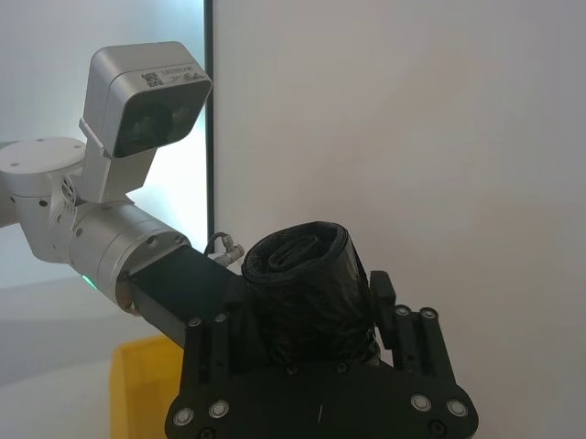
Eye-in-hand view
### Depth of the garbage bag @ <307, 284> from the viewer? [cm] Format: JSON
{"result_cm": 13}

### Check whether the distance from the camera to the point at <292, 149> is below 30cm. Format: JSON
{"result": false}

### How far is the garbage bag @ <307, 284> away from the point at <62, 337>? [cm] Format: JSON
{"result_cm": 61}

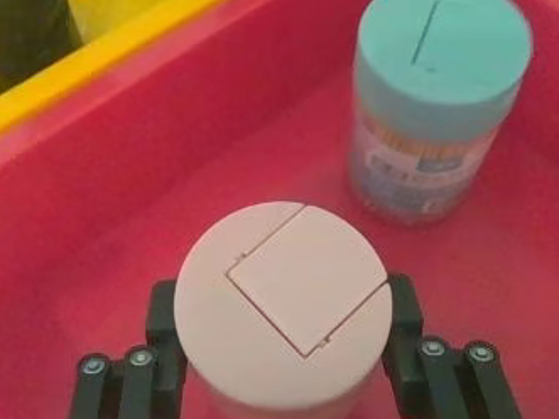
### Depth of the pink-lidded jar @ <284, 299> from the viewer? [cm] Format: JSON
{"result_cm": 15}

### Check whether the distance from the camera to the point at <473, 59> is below 30cm. Format: JSON
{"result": true}

### How far is the point at <205, 188> away from the pink-lidded jar @ <284, 299>? [cm] Format: JSON
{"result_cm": 11}

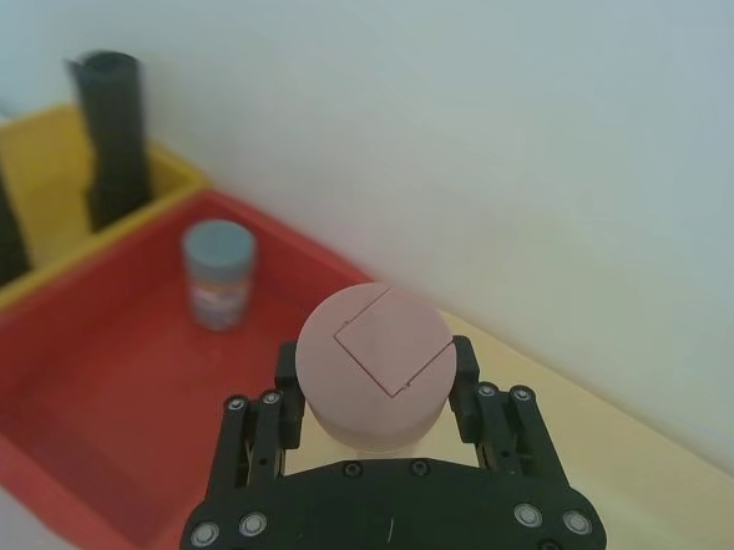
### Depth of the point at <567, 500> from the viewer? [cm] Format: JSON
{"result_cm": 11}

### Check whether the distance from the camera to the pink lid @ <376, 360> is below 11cm. Format: JSON
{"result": false}

### How far is the pink lid @ <376, 360> away from the point at <567, 500>? [cm] Format: JSON
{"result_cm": 7}

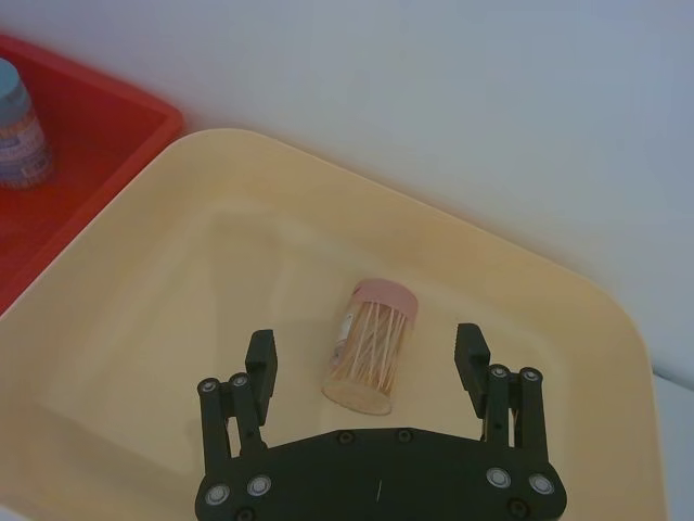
### Depth of the cream tray @ <519, 282> from the viewer? [cm] Format: JSON
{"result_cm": 30}

### Check whether the distance from the camera to the point at <116, 179> is below 50cm. Format: JSON
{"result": true}

### How far is the point at <549, 112> away from the cream tray @ <519, 282>? [cm] Format: JSON
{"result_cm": 12}

